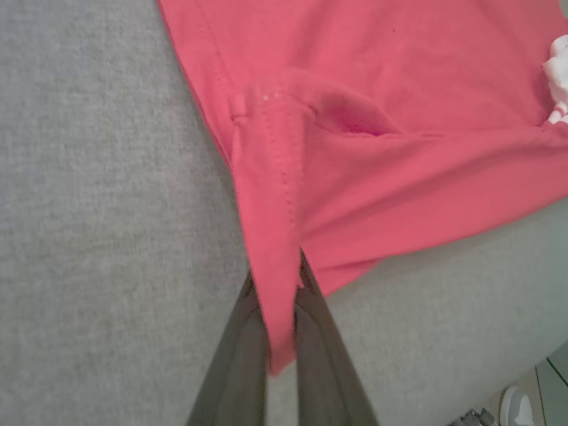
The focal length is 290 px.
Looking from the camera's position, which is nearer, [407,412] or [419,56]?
[407,412]

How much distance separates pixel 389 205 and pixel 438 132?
6.0 cm

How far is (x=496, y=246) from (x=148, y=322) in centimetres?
21.2

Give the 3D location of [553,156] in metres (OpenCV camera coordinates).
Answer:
(0.213, -0.045, 0.226)

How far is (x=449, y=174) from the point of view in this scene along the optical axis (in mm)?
165

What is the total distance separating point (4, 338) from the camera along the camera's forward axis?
0.082 metres

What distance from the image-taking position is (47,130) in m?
0.093

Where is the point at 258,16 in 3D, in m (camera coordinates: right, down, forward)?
(-0.012, -0.088, 0.132)

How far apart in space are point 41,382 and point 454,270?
0.654 feet

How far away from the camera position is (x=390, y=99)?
16.0cm

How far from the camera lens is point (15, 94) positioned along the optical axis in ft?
0.298

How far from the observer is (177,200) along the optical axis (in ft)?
0.353

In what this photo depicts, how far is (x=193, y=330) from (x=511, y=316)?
21.8 centimetres

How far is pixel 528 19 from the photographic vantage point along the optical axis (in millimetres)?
257

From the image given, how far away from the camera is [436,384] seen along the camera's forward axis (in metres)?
0.165

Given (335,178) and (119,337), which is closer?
(119,337)

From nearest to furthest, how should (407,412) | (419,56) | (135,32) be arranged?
(135,32) < (407,412) < (419,56)

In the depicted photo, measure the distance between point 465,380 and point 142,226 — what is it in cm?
21.0

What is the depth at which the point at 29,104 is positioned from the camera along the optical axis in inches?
3.63

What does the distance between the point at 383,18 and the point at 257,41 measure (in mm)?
87

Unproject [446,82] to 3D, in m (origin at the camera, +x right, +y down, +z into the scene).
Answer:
(0.102, -0.082, 0.185)

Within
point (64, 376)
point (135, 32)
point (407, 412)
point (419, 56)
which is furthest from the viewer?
point (419, 56)

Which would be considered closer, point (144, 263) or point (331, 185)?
point (144, 263)
